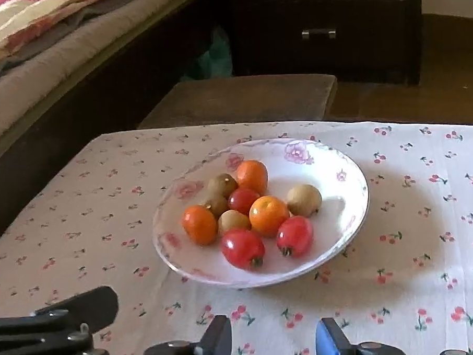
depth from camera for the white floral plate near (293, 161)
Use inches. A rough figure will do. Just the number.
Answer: 15
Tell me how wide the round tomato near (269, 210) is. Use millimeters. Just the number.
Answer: 27
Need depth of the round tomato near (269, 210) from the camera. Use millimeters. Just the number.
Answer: 307
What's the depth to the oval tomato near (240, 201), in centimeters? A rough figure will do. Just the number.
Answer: 34
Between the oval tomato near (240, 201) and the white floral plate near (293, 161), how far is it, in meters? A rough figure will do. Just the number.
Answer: 0.08
